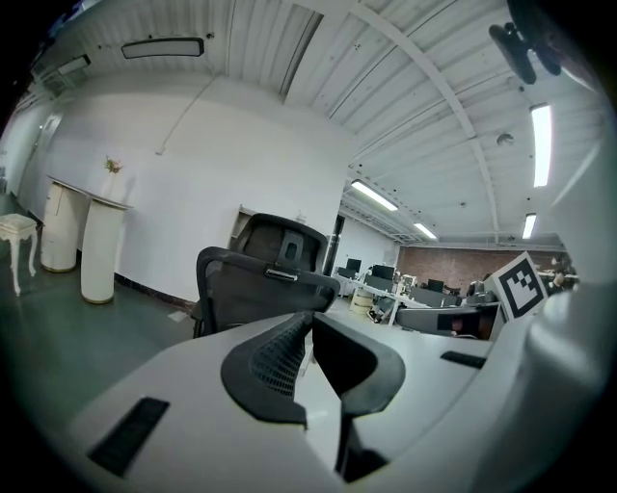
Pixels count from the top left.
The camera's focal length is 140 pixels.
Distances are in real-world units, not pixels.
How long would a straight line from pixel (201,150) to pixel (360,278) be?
Roughly 4.01 m.
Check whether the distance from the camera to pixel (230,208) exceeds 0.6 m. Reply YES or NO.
YES.
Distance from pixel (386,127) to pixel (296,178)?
Roughly 1.42 m.
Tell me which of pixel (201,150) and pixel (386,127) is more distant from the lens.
Pixel (386,127).
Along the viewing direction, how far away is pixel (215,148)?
Roughly 1.10 m.
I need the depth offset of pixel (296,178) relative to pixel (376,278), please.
Roughly -1.63 m.
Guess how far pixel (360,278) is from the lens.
Roughly 3.70 m.
